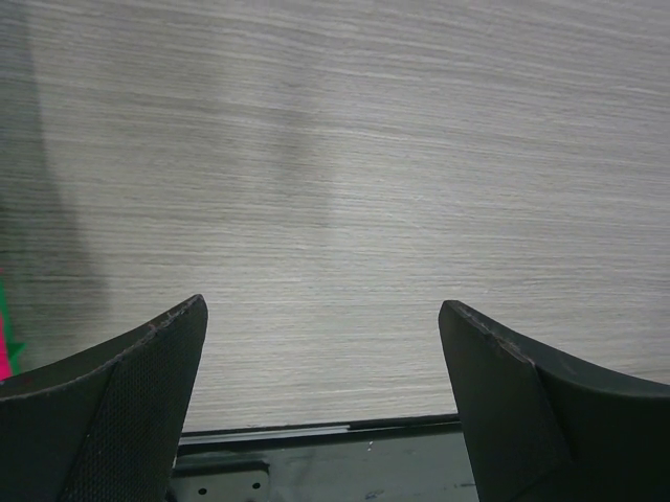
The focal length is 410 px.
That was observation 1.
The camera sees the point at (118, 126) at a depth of 23.1 centimetres.
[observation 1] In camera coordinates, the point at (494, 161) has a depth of 29.5 centimetres.
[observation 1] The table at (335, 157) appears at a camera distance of 26.6 centimetres.
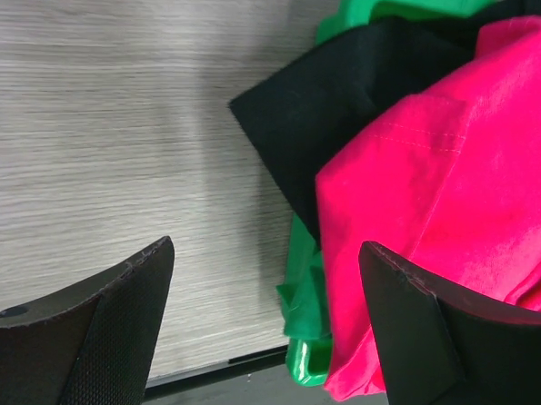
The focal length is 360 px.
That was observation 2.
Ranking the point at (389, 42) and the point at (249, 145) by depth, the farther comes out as the point at (249, 145).
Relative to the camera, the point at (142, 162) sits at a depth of 21.0 centimetres.
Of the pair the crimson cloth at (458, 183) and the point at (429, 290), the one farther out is the crimson cloth at (458, 183).
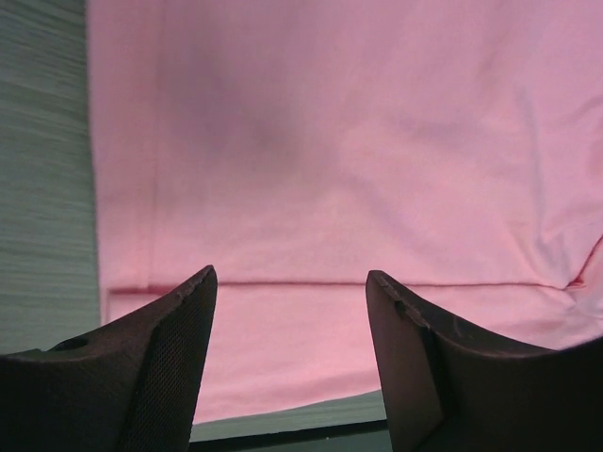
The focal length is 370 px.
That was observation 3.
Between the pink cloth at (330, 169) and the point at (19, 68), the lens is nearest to the point at (19, 68).
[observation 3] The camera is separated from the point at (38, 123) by 13.3 centimetres.
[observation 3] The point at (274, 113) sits 16.3 centimetres from the camera.
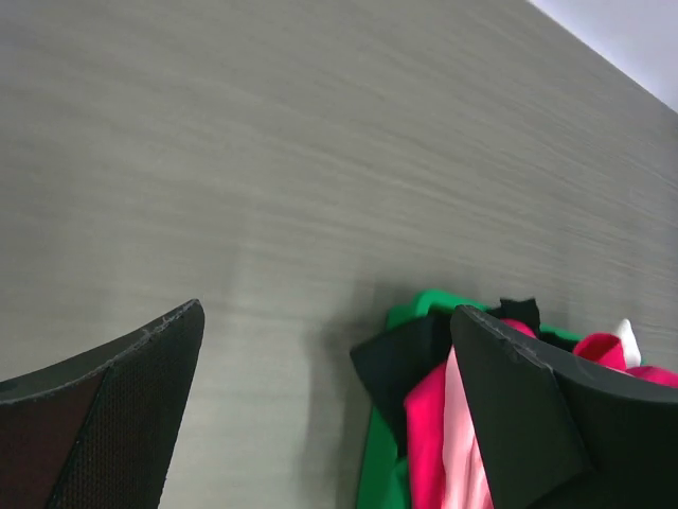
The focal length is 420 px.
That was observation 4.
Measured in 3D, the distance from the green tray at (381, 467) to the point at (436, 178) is 28.8 centimetres.
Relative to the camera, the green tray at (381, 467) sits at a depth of 33.9 centimetres.
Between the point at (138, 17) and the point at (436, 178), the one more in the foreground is the point at (138, 17).
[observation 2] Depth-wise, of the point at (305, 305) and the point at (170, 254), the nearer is the point at (170, 254).
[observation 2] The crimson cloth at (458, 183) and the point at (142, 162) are 16.8 centimetres apart.
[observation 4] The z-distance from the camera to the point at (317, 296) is 36.5 centimetres.
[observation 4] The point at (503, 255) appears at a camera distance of 49.1 centimetres.
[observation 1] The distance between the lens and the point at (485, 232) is 31.1 centimetres.
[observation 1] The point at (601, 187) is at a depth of 32.5 centimetres.
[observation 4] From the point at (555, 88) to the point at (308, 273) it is 47.3 centimetres.
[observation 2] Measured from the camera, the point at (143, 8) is 18.1 centimetres away.
